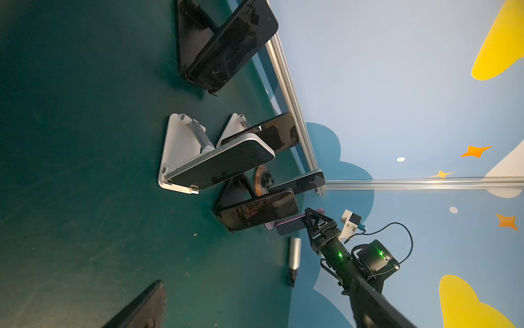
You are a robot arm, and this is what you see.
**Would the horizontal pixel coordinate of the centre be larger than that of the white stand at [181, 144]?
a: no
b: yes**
b

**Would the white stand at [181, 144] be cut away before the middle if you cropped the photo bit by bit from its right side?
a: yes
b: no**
b

